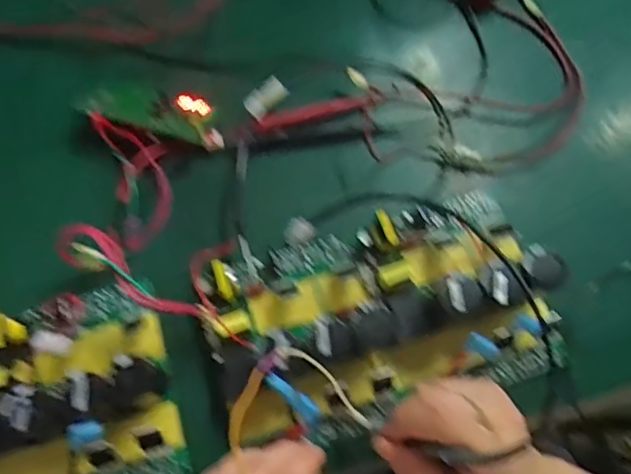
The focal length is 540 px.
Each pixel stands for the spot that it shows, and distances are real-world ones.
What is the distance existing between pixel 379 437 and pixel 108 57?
38.3 cm

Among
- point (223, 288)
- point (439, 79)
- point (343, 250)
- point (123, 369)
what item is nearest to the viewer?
point (123, 369)

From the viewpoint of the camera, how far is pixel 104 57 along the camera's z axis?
46.6 cm

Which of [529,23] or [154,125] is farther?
[529,23]

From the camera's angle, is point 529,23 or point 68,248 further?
point 529,23

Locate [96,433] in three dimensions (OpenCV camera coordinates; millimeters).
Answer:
(-133, 120, 327)

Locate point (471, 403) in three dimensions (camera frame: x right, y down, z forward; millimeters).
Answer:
(92, 98, 325)

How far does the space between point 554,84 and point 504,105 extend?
45 millimetres

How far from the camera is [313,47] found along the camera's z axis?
483 millimetres

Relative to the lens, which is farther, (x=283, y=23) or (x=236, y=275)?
(x=283, y=23)

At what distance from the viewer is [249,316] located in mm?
395

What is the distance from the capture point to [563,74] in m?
0.47

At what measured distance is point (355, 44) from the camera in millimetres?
477

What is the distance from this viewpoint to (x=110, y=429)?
0.35m

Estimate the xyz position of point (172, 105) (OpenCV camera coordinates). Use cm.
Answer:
(-11.8, -10.8, 43.2)

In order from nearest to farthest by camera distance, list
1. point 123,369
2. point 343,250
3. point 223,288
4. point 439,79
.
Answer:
1. point 123,369
2. point 223,288
3. point 343,250
4. point 439,79

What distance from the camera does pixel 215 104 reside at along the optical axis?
1.453 ft

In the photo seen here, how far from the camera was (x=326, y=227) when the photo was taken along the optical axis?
1.389 ft

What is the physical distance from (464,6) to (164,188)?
1.019ft

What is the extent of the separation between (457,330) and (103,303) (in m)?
0.26

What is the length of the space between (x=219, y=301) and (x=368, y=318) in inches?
4.29

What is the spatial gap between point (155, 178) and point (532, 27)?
1.171 ft

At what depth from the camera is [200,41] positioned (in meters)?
0.49
